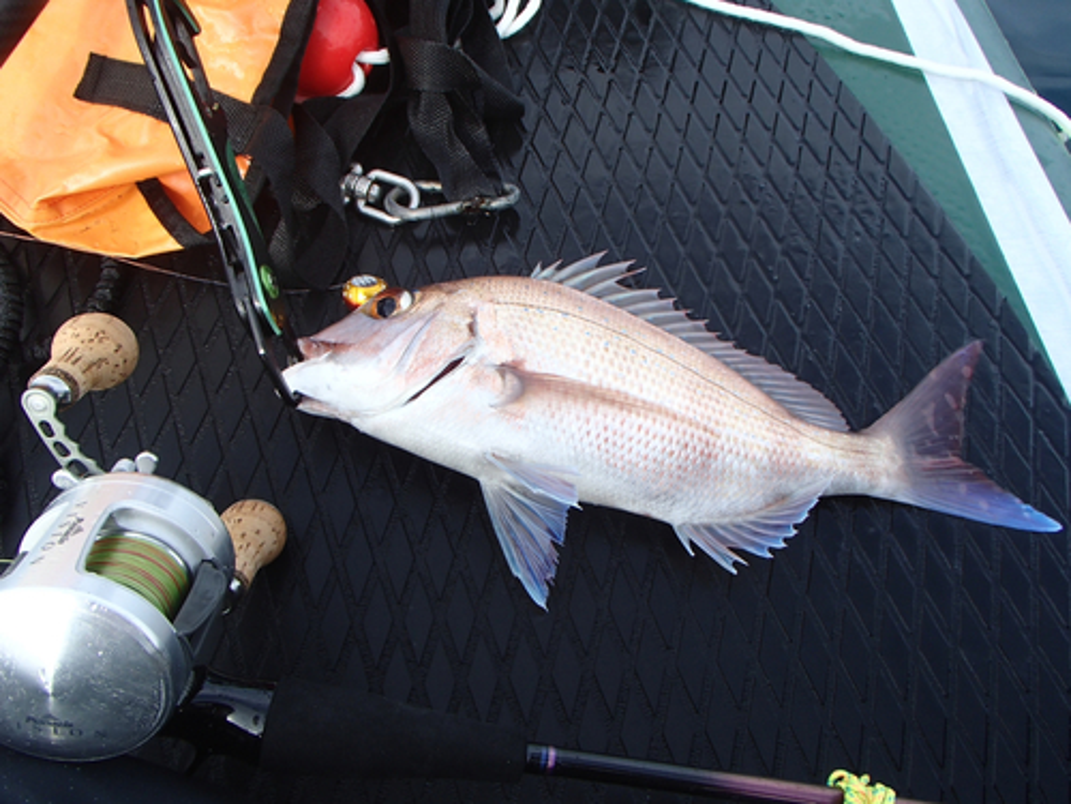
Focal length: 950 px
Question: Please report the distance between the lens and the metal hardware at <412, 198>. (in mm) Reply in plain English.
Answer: From where the picture was taken, the metal hardware at <412, 198> is about 433 mm away.

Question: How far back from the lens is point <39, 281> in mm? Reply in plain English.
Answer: Point <39, 281> sits 413 mm from the camera.

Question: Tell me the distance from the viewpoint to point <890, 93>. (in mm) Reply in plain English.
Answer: The range from the camera to point <890, 93> is 504 mm.

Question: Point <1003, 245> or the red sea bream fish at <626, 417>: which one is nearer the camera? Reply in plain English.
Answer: From the camera's viewpoint, the closer of point <1003, 245> and the red sea bream fish at <626, 417> is the red sea bream fish at <626, 417>.

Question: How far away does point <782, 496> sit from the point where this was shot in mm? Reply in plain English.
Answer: The image puts point <782, 496> at a depth of 378 mm.

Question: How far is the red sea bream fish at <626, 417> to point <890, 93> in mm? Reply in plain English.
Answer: The 3D distance between the red sea bream fish at <626, 417> and point <890, 93> comes to 268 mm.

